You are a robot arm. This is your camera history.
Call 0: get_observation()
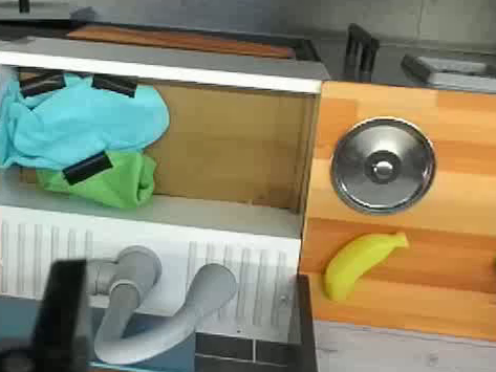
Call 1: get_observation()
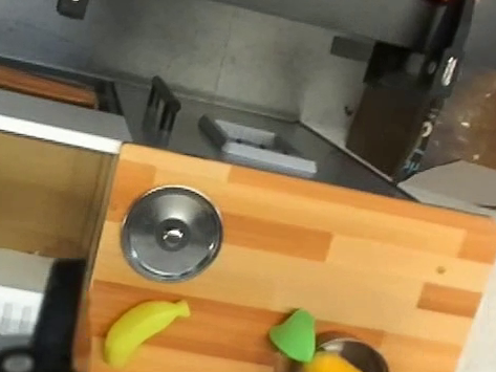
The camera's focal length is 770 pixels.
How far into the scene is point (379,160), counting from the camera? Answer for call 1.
Estimated at 47.2 inches.
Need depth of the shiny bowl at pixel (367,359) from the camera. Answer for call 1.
Somewhere near 31.7 inches.
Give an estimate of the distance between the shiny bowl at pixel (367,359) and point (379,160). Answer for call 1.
That's roughly 18.0 inches.
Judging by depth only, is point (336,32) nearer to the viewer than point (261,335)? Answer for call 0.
nope
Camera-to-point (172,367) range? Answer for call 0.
Approximately 28.2 inches.
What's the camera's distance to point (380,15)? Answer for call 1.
Looks like 22.5 inches.
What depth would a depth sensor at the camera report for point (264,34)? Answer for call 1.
I'd say 52.8 inches.
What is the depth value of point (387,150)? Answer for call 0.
Close to 30.6 inches.
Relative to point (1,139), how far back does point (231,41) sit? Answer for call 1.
It's 21.8 inches deeper.
